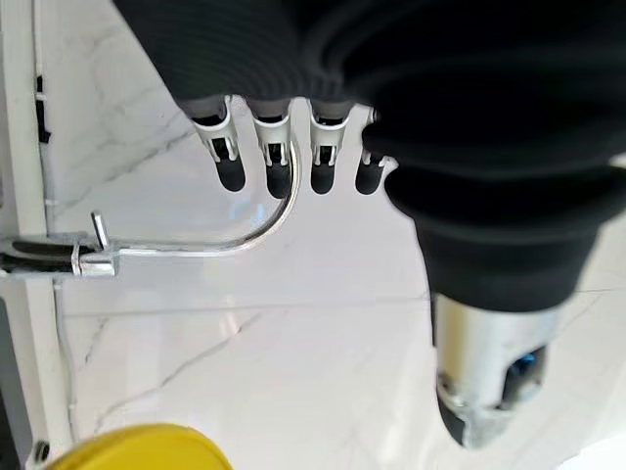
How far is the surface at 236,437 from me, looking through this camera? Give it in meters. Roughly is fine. 0.60 meters.
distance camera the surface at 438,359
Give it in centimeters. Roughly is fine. 8 centimeters.
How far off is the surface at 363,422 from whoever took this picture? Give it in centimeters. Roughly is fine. 73 centimeters.
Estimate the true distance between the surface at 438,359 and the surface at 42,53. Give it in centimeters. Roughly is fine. 49 centimeters.
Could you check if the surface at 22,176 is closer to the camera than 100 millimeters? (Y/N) N.
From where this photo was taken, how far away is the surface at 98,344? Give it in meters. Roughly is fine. 0.45 meters.
